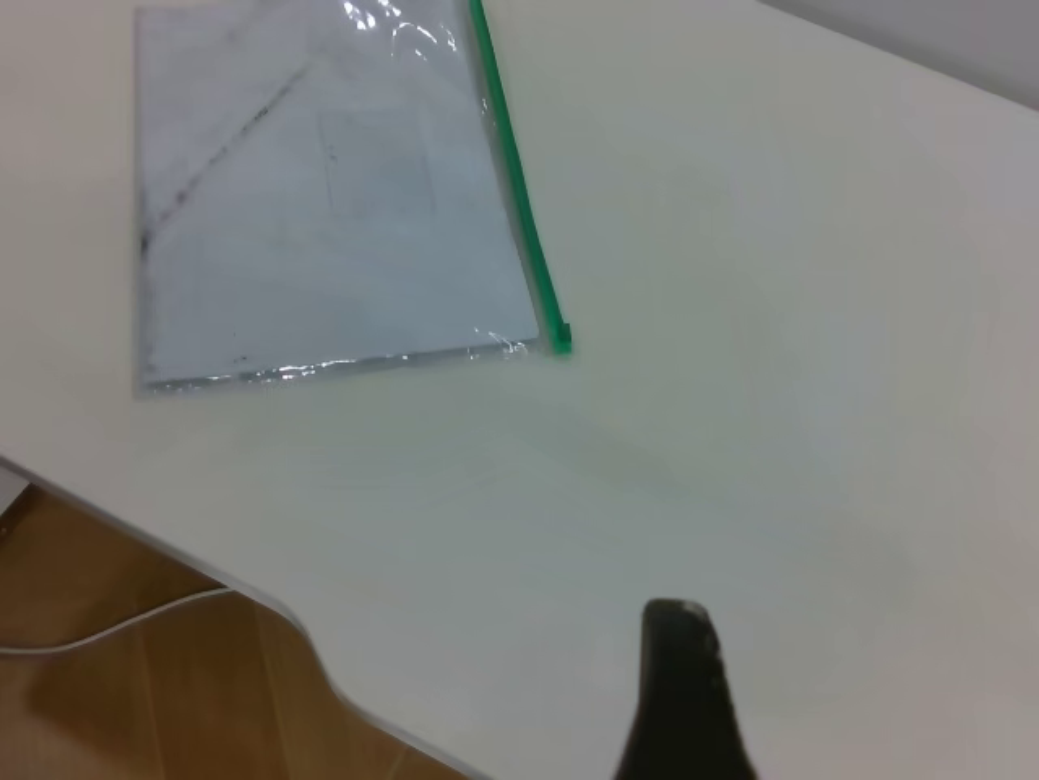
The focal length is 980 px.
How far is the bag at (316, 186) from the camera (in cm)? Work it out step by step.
Real size ≈ 22.0 cm
Edge pixels: (139, 200), (500, 172)
Size in the image = √((500 - 139)² + (200 - 172)²) = 362 px
Distance from the camera = focal length × real size / size in the image = 980 × 22.0 / 362 = 59.6 cm
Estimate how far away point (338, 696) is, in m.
0.455
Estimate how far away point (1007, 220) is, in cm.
65.4
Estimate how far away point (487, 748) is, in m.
0.447
